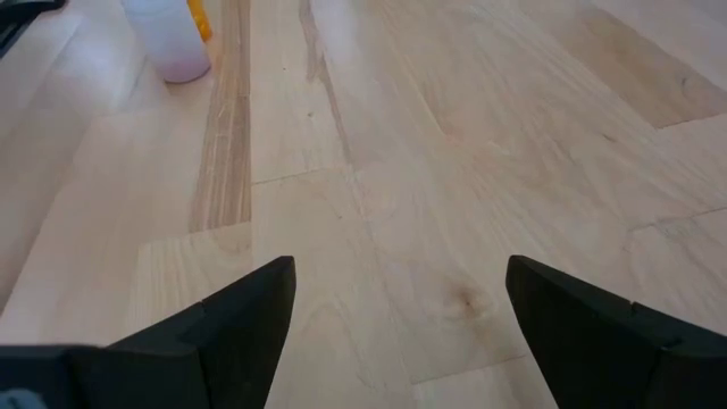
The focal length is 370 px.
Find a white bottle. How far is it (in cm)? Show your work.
Position in the image: (160, 17)
Endpoints: (144, 45), (195, 24)
Span in the image = √((195 − 144)² + (45 − 24)²) = 55 px
True span ≈ 3.1 cm
Distance = focal length × true span / span in the image = 370 × 3.1 / 55 = 20.9 cm
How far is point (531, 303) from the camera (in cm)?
9.2
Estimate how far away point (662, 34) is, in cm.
21.6
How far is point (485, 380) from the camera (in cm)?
10.8
